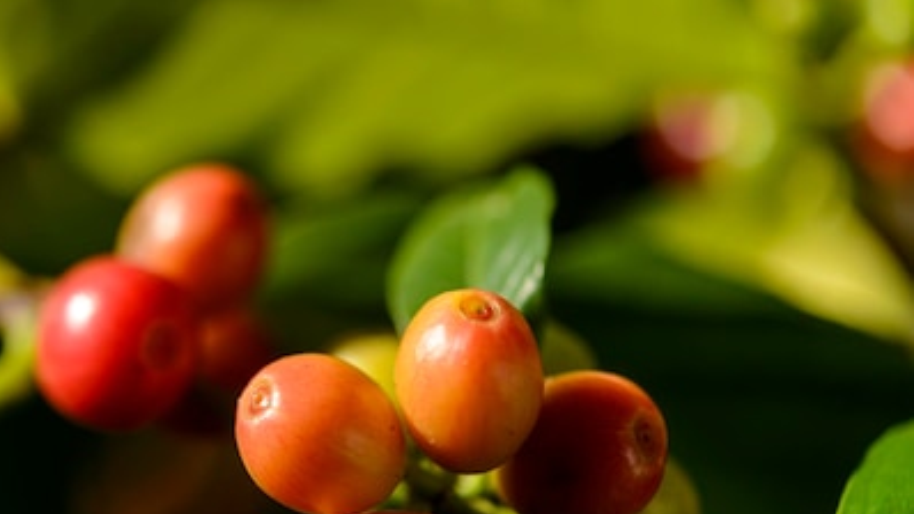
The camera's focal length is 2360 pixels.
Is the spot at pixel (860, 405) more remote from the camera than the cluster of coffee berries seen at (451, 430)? yep
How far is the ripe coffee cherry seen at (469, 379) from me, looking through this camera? The depth is 17.6 centimeters.
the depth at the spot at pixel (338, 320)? About 27.2 centimeters from the camera.
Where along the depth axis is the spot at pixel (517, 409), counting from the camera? It's 17.8 centimeters away.
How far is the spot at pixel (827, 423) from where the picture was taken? I'd estimate 24.9 centimeters.
